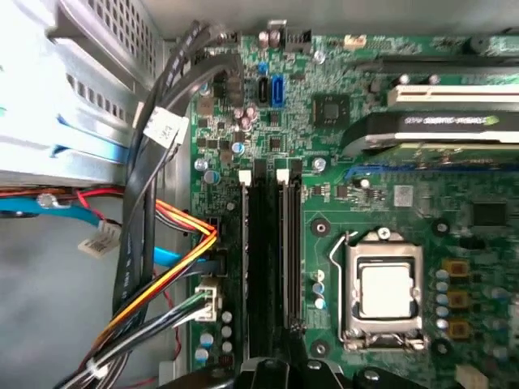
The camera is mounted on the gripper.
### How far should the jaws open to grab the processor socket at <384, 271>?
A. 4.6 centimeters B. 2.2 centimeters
A

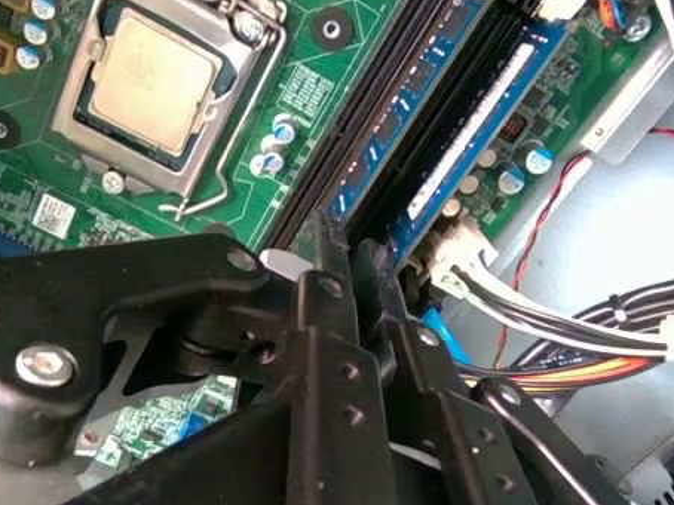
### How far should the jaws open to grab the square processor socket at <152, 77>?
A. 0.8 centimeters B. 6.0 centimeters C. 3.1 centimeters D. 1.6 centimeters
C

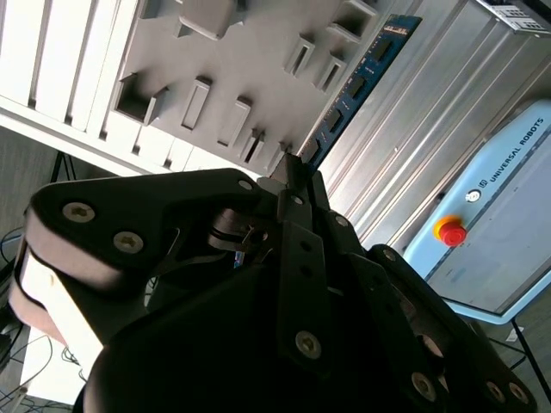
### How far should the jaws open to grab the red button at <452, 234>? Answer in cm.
3.0 centimeters

